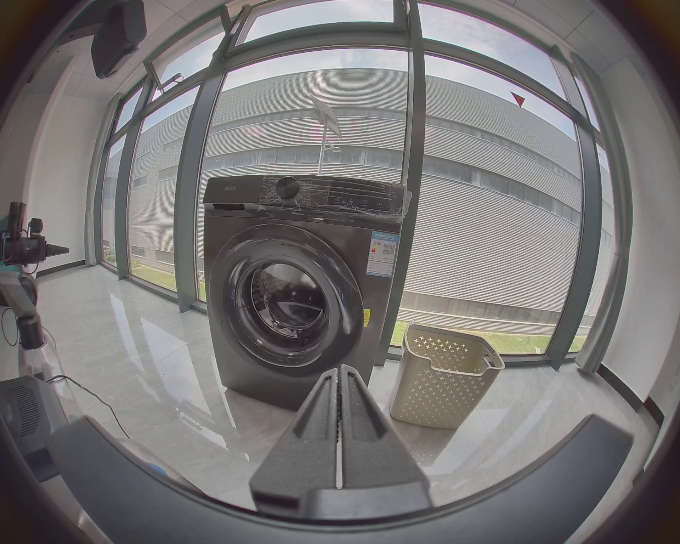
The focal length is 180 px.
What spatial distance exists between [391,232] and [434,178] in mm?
685

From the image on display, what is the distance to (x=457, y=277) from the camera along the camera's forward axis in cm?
94.4

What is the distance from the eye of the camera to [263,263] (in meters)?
0.511

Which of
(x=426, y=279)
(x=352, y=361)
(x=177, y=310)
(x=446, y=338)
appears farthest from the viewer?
(x=177, y=310)

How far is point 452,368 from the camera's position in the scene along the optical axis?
731 mm

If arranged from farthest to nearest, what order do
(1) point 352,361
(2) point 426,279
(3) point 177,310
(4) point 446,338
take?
1. (3) point 177,310
2. (2) point 426,279
3. (4) point 446,338
4. (1) point 352,361

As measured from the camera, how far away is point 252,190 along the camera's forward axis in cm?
45.6

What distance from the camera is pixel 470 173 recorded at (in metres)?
0.810

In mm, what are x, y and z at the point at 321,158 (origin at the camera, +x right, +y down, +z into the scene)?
(-101, -656, 960)

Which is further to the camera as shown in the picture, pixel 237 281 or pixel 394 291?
pixel 394 291

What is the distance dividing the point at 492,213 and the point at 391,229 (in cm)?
86.7

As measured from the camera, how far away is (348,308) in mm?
505

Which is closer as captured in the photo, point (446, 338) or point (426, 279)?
point (446, 338)

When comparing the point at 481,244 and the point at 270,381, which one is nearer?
the point at 270,381

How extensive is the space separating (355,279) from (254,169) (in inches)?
41.79

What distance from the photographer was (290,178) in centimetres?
43.4

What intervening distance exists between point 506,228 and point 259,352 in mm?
1394

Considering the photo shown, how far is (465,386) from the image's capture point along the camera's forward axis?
0.507m

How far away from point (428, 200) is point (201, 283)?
5.640 ft

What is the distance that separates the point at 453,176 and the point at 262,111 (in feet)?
4.196

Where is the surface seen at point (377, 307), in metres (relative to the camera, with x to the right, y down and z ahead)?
(0.104, 0.098, 0.489)

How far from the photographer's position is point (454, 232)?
89.6cm

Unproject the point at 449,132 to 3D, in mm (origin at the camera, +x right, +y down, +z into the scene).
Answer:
(604, -765, 768)
